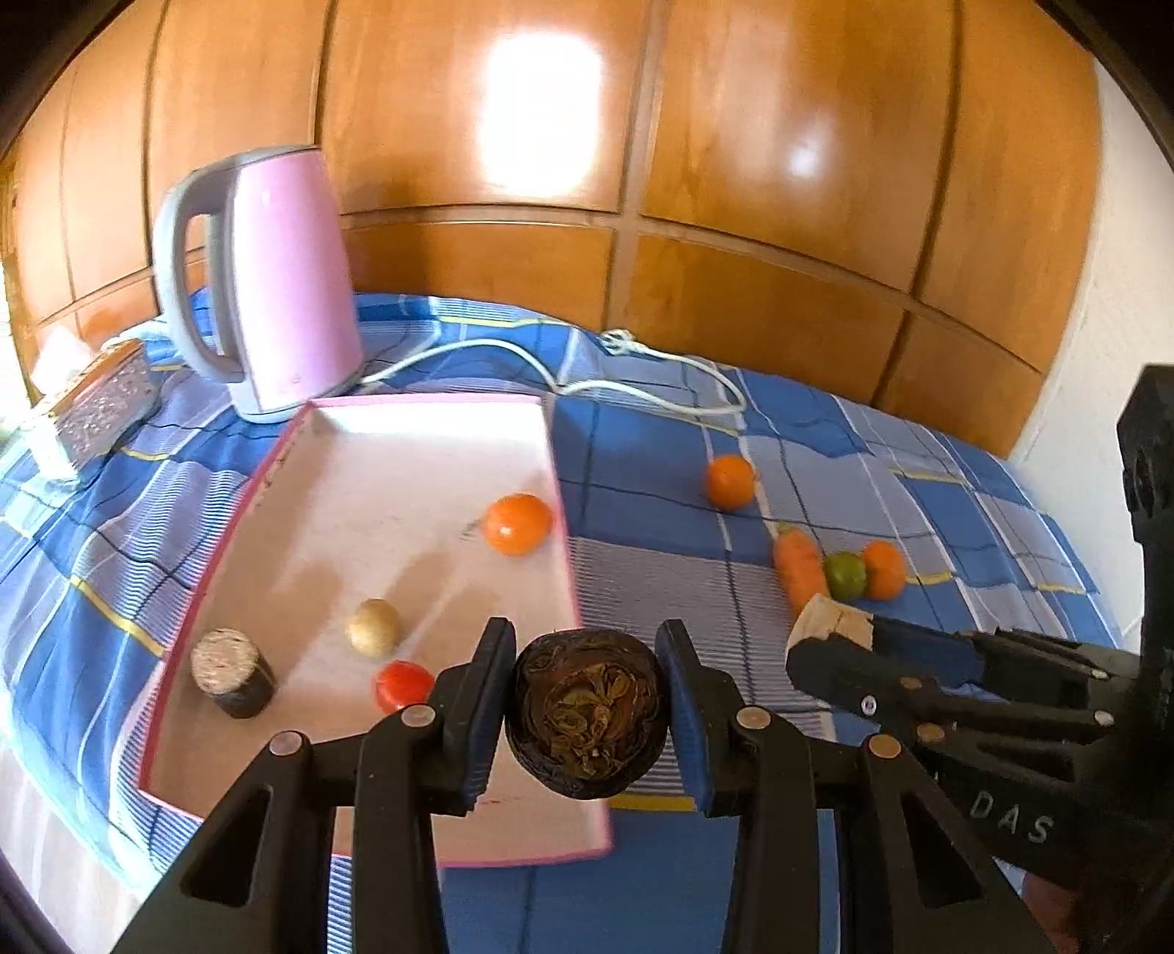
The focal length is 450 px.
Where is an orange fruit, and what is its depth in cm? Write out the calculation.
Pixel: (731, 475)
Edges: (730, 455), (730, 510)
Span in the image = 510 - 455 = 55 px
Physical span ≈ 3.8 cm
Distance from the camera = focal length × physical span / span in the image = 450 × 3.8 / 55 = 31.1 cm
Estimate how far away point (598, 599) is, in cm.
23.4
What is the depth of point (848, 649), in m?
0.12
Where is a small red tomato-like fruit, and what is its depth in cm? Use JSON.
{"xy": [405, 684], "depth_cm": 15.5}
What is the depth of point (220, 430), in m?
0.31
